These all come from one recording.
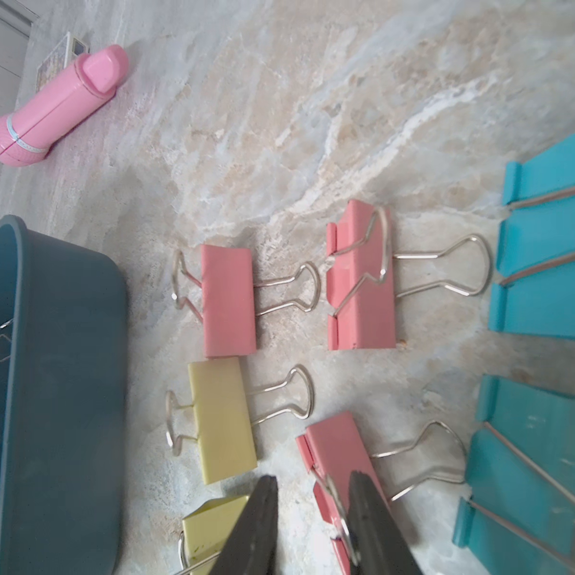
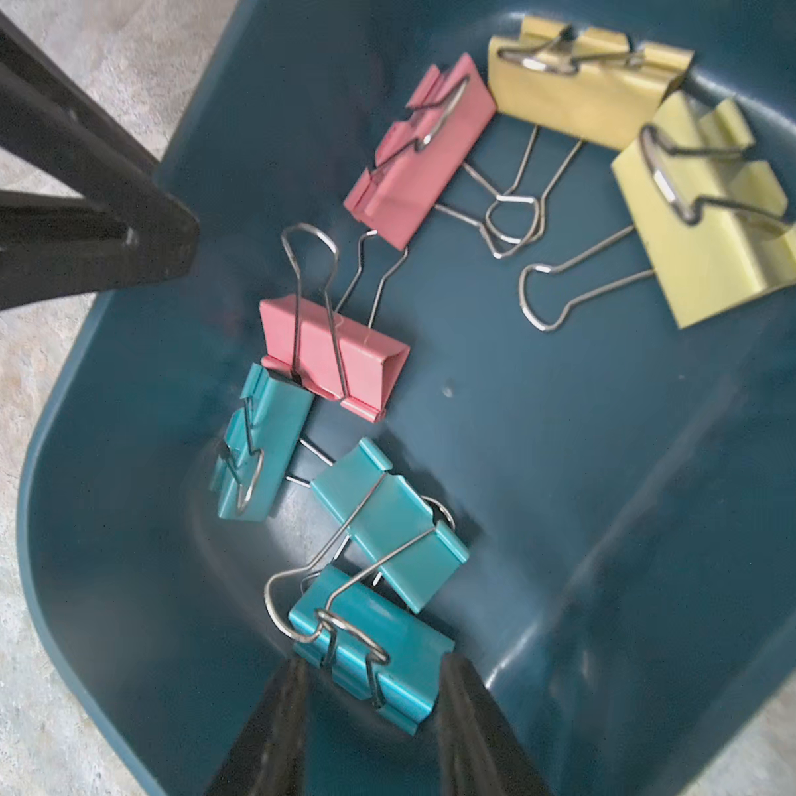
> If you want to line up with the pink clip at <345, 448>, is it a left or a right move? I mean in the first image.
Right
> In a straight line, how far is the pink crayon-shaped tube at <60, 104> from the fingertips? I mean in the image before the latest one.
Around 36.8 centimeters
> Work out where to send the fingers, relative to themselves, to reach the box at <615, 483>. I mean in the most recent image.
Right by 7.3 centimeters; up by 1.2 centimeters; forward by 5.1 centimeters
